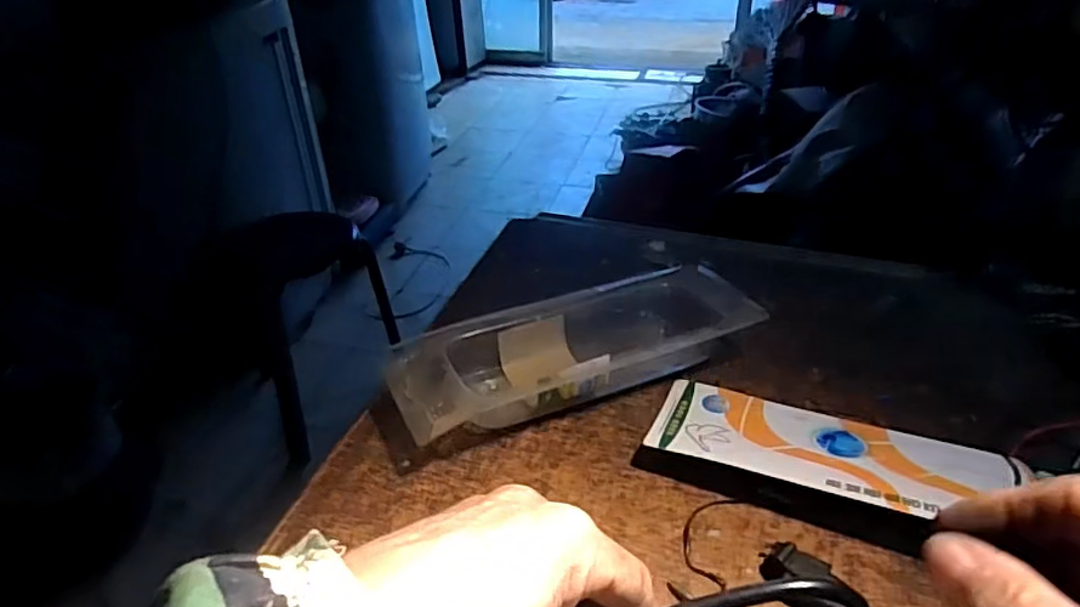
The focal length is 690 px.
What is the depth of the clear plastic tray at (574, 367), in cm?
46.9
